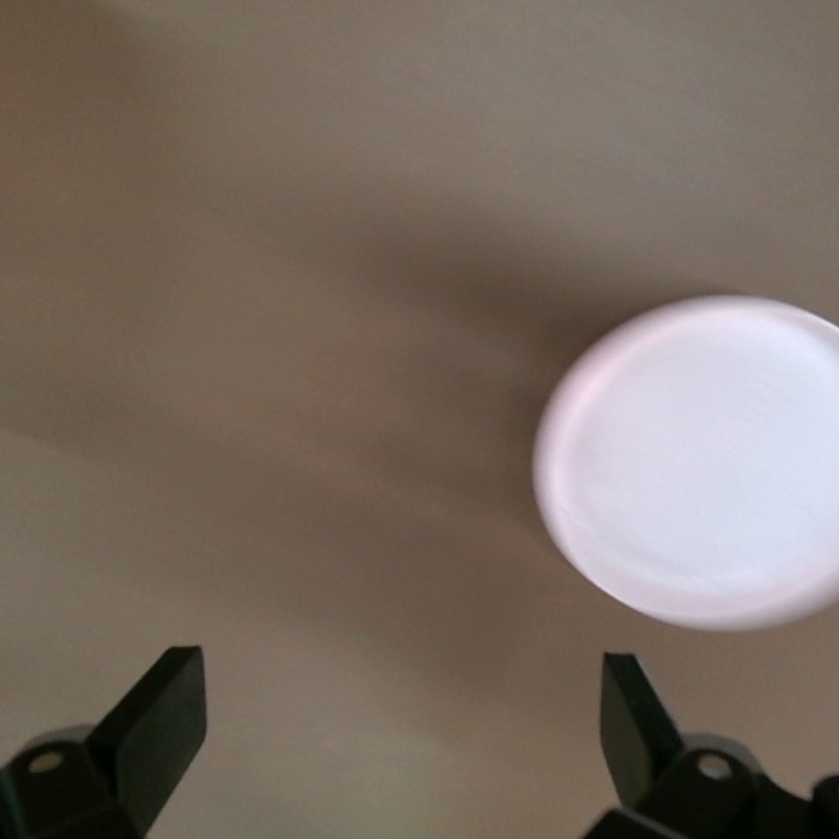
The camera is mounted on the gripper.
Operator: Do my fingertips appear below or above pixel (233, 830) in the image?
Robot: Above.
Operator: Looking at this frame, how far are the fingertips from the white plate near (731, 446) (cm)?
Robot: 26.4 centimeters.
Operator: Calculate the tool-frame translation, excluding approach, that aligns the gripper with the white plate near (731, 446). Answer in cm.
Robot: 16.4 centimeters right, 2.3 centimeters up.
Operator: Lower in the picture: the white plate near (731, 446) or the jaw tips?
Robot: The jaw tips.
